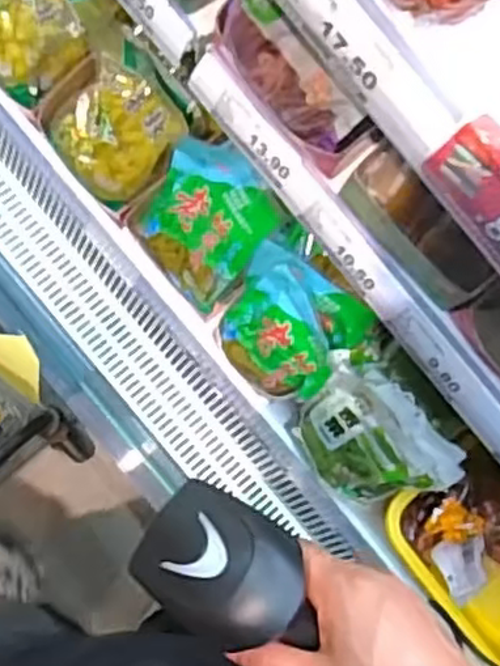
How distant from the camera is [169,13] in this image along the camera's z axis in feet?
2.372

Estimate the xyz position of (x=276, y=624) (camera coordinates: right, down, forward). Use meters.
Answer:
(0.014, 0.146, 0.417)

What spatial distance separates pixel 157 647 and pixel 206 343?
1.858 ft

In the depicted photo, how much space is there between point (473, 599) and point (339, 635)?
2.171 feet

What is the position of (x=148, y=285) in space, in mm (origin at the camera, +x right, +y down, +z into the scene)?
(-125, -58, 1053)

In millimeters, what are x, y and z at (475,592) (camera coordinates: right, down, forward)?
(277, 318, 1012)

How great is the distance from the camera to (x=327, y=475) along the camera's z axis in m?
0.959

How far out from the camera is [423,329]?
0.705m

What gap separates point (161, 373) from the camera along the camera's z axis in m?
1.125

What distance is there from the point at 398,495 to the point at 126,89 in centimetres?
55.1

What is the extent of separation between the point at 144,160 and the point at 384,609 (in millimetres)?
662

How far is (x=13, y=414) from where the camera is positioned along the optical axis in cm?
126.3

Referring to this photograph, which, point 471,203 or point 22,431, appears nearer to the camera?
point 471,203

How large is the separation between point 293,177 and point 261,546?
1.227ft

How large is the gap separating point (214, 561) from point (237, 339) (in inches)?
22.32

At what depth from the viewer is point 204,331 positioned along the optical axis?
103.1 centimetres

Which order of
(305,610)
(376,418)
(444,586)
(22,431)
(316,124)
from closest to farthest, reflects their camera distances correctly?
(305,610) < (316,124) < (376,418) < (444,586) < (22,431)

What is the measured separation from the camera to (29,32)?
3.077 feet

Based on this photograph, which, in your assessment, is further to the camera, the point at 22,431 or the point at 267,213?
the point at 22,431

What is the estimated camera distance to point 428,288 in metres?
0.664

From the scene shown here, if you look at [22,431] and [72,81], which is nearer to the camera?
[72,81]

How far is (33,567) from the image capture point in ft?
4.429

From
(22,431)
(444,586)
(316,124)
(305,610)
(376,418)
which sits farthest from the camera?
(22,431)
